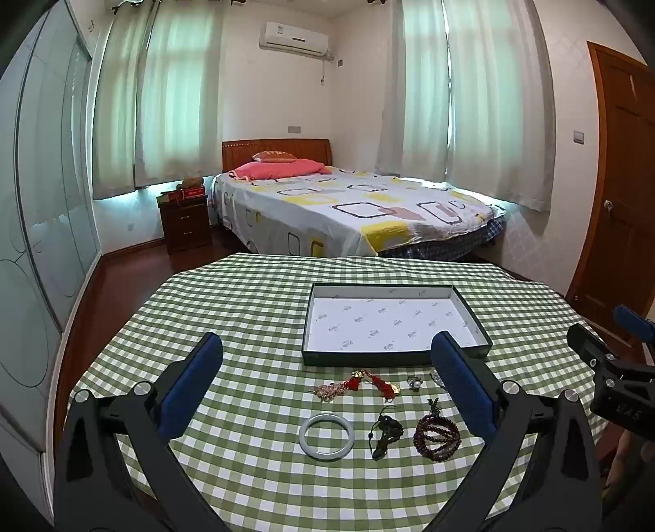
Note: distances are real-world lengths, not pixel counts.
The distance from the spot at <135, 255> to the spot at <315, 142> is 7.9 feet.
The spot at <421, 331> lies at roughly 1.5 feet from the camera.
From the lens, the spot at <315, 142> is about 9.3 feet away.
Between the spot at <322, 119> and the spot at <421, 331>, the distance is 10.1 feet.
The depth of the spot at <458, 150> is 5.4 feet.
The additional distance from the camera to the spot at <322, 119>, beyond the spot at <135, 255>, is 2.8 feet.
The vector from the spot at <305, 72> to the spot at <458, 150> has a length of 6.8 feet.
